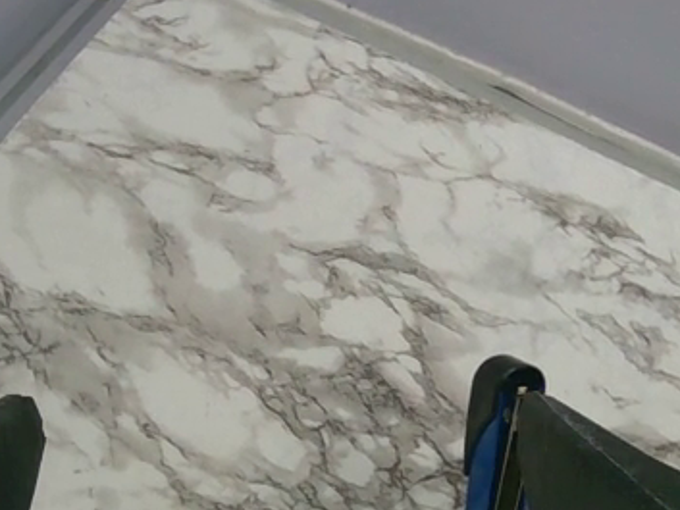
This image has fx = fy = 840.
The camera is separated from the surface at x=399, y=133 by 64 centimeters.
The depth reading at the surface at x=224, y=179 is 57 centimeters.
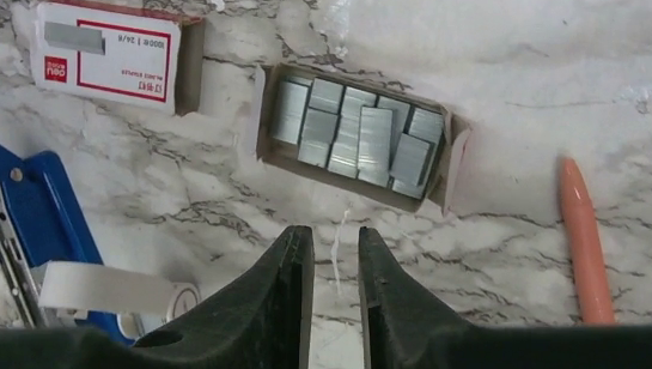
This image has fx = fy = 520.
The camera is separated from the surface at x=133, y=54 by 21 centimeters.
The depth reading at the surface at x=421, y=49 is 19 centimeters.
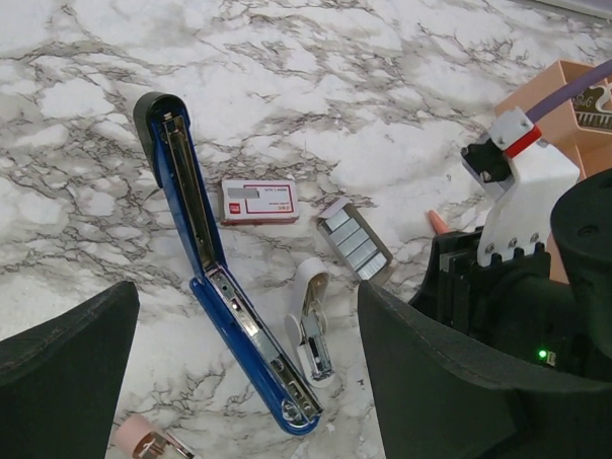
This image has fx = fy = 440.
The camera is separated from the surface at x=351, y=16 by 52 centimeters.
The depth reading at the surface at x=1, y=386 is 7 centimeters.
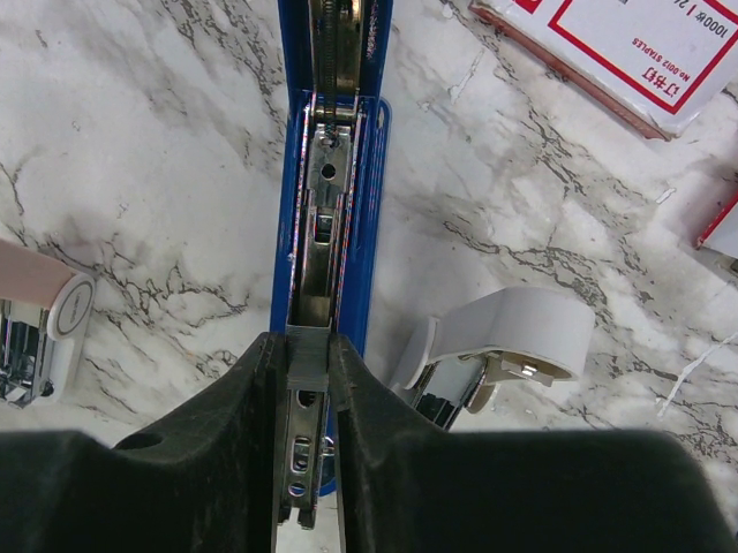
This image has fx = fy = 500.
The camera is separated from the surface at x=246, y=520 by 8 centimeters.
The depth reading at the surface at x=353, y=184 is 14 centimeters.
